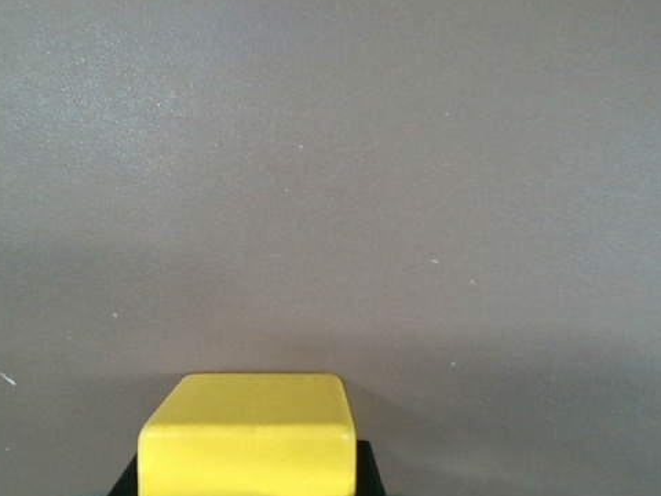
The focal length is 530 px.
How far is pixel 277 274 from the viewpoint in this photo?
0.538 feet

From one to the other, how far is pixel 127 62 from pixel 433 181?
0.329 ft

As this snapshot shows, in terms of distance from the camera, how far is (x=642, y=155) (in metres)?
0.164

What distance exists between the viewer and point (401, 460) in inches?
6.51

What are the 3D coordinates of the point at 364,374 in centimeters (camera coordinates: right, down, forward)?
(1.0, 3.9, 16.5)

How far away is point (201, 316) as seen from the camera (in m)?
0.164

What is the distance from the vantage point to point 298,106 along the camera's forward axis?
163mm

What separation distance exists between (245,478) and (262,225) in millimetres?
76

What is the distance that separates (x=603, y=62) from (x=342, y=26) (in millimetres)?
78

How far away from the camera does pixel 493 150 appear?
0.538 ft

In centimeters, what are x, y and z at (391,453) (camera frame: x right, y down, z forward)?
(1.9, 6.5, 16.5)

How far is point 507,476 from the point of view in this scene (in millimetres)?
166

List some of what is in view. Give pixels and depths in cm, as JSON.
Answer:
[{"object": "block", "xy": [247, 473], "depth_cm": 11.5}]

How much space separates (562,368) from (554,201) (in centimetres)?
5.1

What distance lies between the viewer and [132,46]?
163 mm
